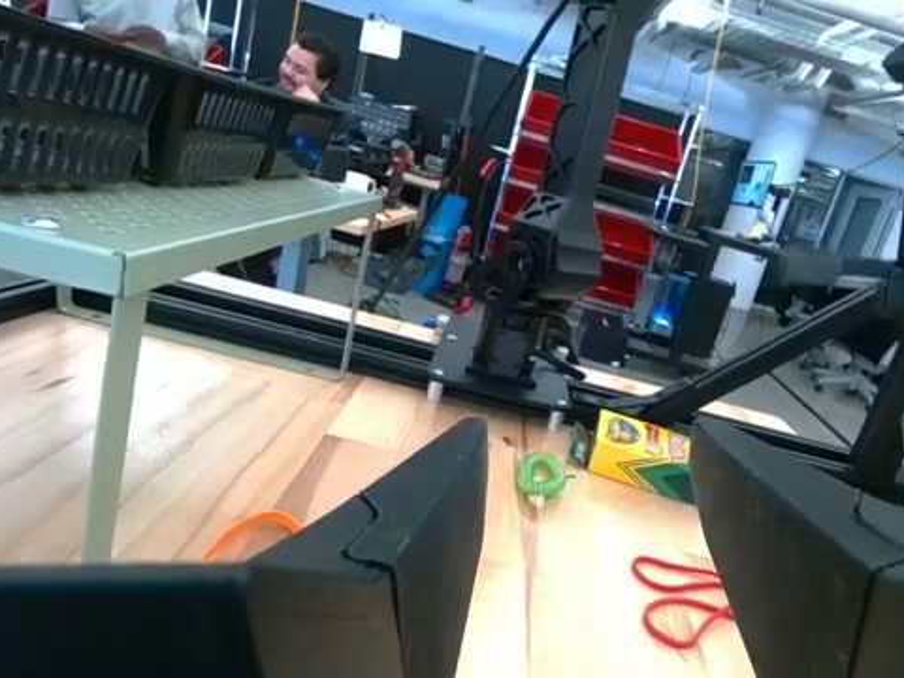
[request] I'm the arm. In my wrist camera, how far is the black basket at pixel x=46, y=95 above or below where I'm pointing?
[reply] 6 centimeters up.
[request] Please report the left/right offset of the black basket at pixel x=46, y=95 from the gripper.
[reply] Just about 16 centimeters to the left.
[request] find the forward offset of the black basket at pixel x=46, y=95 from the fingertips along the gripper's pointing direction
[reply] Approximately 11 centimeters.
